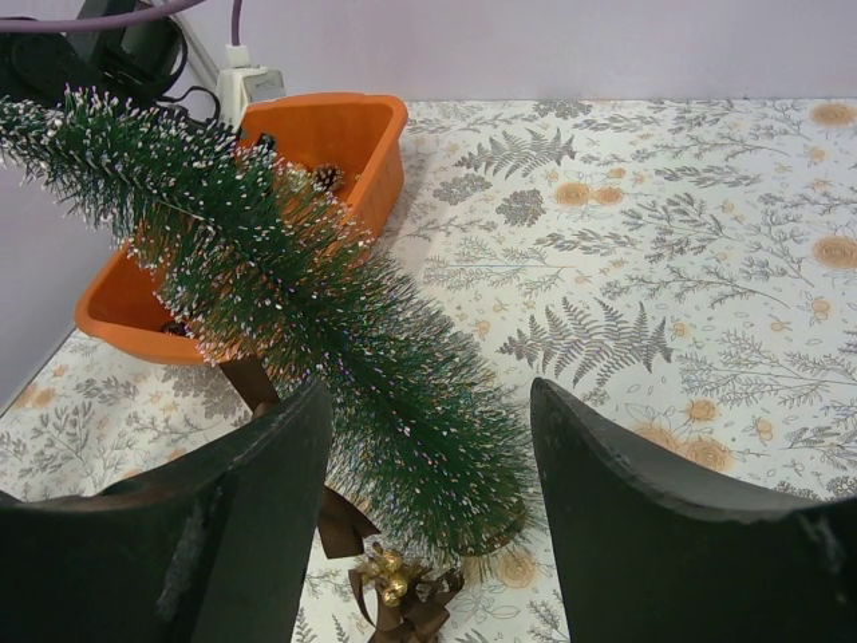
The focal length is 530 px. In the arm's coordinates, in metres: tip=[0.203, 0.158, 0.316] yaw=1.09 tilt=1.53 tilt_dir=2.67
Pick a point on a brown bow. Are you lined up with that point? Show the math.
Brown bow: pixel (415, 622)
Where the gripper would land if lowered vertically: (554, 597)
Error right in the picture ≈ -0.079 m
Error up in the picture ≈ -0.024 m
Picture right, in the arm's axes = (cos(yaw), sin(yaw)) = (cos(1.09), sin(1.09)) = (0.462, 0.887)
Picture up, in the arm's axes = (-sin(yaw), cos(yaw)) = (-0.887, 0.462)
Move = error right · picture right + error up · picture up = -0.079 · (0.462, 0.887) + (-0.024) · (-0.887, 0.462) = (-0.015, -0.081) m
Target = tip + move = (0.203, 0.158) + (-0.015, -0.081) = (0.188, 0.077) m
Length of the move = √((-0.015)² + (-0.081)²) = 0.082 m
Lined up (within 0.02 m)? 0.082 ≥ 0.02, so no
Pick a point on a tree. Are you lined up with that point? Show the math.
Tree: pixel (257, 257)
Where the gripper would land if lowered vertically: (554, 597)
Error right in the picture ≈ -0.073 m
Error up in the picture ≈ 0.078 m
Picture right, in the arm's axes = (cos(yaw), sin(yaw)) = (cos(1.09), sin(1.09)) = (0.462, 0.887)
Picture up, in the arm's axes = (-sin(yaw), cos(yaw)) = (-0.887, 0.462)
Move = error right · picture right + error up · picture up = -0.073 · (0.462, 0.887) + 0.078 · (-0.887, 0.462) = (-0.103, -0.029) m
Target = tip + move = (0.203, 0.158) + (-0.103, -0.029) = (0.100, 0.129) m
Length of the move = √((-0.103)² + (-0.029)²) = 0.107 m
Lined up (within 0.02 m)? 0.107 ≥ 0.02, so no
